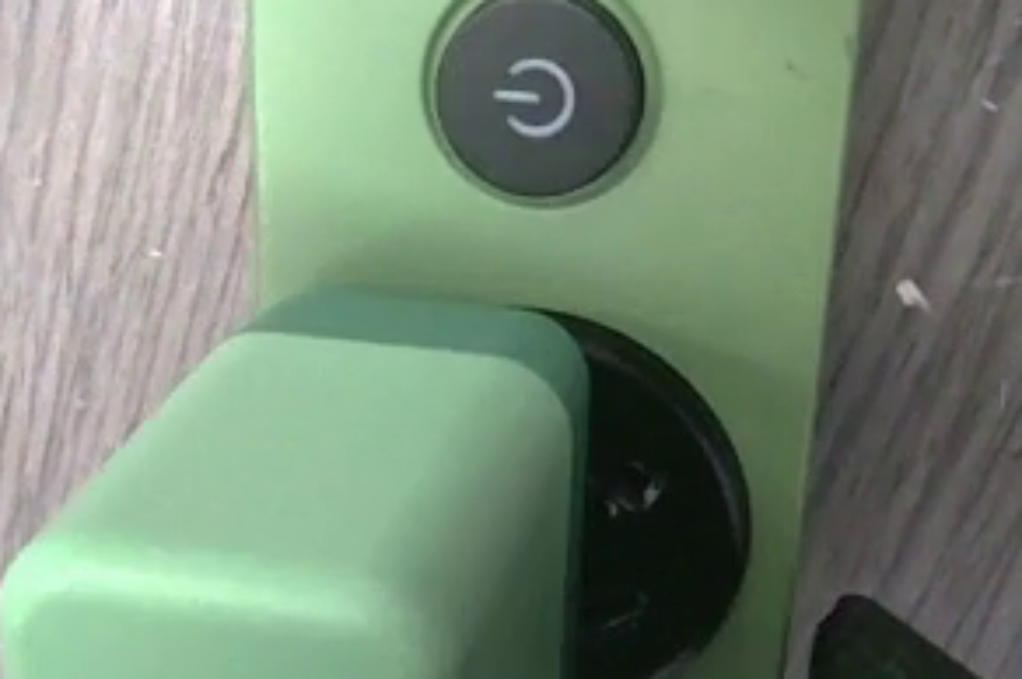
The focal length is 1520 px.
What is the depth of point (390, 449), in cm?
9.1
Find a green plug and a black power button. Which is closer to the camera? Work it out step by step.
Green plug: pixel (288, 596), depth ≈ 7.9 cm
Black power button: pixel (537, 96), depth ≈ 10.9 cm
Compare the depths: 7.9 < 10.9
Answer: green plug
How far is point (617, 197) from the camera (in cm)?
11.3
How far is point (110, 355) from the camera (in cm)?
15.7
